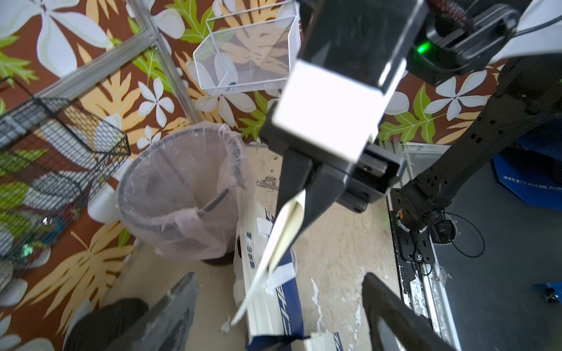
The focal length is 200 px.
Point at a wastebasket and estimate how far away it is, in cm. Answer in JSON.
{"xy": [176, 190], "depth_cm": 50.5}
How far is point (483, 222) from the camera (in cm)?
50.8
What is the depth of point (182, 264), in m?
0.54
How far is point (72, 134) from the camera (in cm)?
41.0
